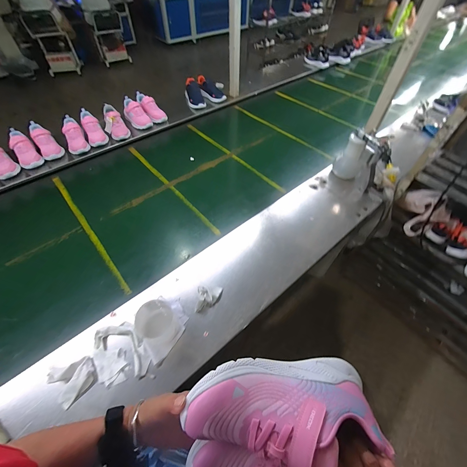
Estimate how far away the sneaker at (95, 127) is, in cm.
109.0
